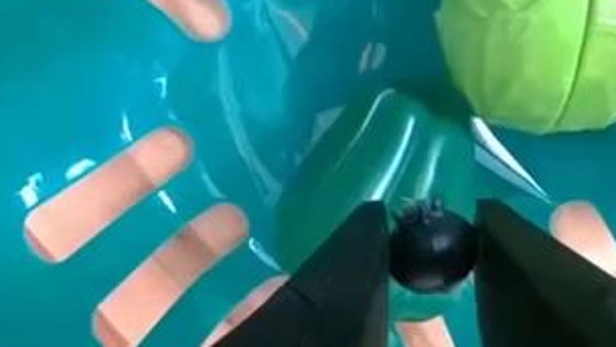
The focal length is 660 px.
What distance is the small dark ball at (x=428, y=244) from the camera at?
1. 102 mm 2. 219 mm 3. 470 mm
1

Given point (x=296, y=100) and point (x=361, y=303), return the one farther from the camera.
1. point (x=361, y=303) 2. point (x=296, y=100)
2

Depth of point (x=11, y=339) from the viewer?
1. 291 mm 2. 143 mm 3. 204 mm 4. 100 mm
2

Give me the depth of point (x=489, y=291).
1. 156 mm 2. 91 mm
2

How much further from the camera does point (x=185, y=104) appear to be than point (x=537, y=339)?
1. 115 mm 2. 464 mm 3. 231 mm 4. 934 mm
1

